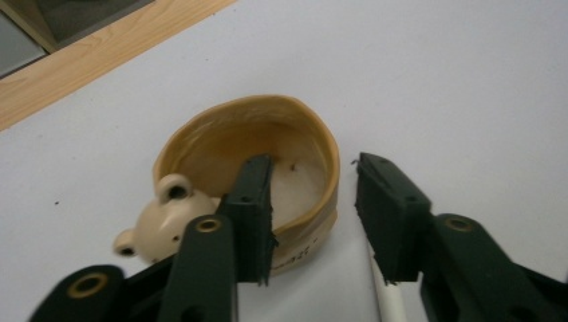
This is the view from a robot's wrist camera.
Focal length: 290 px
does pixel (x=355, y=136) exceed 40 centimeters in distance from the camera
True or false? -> False.
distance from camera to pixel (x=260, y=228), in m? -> 0.074
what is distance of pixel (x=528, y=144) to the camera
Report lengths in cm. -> 19.2
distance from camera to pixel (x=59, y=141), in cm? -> 23.0
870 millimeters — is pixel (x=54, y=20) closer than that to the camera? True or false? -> False.
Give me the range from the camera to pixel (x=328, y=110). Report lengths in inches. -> 8.6
